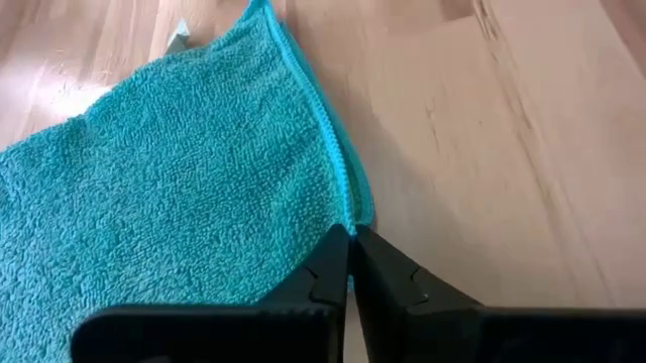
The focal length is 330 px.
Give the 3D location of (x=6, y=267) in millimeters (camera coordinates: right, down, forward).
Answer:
(-149, 39, 151)

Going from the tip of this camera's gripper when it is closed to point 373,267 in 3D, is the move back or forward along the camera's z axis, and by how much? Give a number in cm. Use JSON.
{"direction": "back", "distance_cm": 3.4}

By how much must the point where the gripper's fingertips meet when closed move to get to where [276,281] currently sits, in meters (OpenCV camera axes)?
(-0.028, 0.017, 0.011)

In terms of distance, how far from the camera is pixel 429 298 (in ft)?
0.199

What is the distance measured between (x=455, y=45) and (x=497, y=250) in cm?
8.8

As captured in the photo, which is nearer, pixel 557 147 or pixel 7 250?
pixel 557 147

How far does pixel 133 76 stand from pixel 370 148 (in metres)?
0.134

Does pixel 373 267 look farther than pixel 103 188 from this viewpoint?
No

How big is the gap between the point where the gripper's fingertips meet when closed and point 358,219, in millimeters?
13

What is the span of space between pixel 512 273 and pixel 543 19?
107 millimetres

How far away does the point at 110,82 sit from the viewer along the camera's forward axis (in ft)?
0.633

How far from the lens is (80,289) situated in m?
0.138

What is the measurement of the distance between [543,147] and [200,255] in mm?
136

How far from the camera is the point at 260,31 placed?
0.171 metres

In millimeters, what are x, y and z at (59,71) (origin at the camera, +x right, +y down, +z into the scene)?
(-175, -74, 212)

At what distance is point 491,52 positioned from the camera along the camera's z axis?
13.5 cm

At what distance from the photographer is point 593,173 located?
108mm

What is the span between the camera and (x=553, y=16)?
0.134 meters

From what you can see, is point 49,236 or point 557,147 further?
point 49,236

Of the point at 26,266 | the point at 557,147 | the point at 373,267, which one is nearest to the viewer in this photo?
the point at 373,267

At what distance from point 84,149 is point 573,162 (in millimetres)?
218

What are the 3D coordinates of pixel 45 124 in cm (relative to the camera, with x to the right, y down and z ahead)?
(-17.0, -3.6, 19.6)

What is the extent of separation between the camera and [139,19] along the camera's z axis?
0.208 meters

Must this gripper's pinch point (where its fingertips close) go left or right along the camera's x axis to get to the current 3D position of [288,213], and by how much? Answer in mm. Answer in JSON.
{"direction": "left", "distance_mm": 25}

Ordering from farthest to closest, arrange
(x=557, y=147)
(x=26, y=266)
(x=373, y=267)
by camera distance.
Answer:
1. (x=26, y=266)
2. (x=557, y=147)
3. (x=373, y=267)

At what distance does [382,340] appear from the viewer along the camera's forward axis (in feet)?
0.233
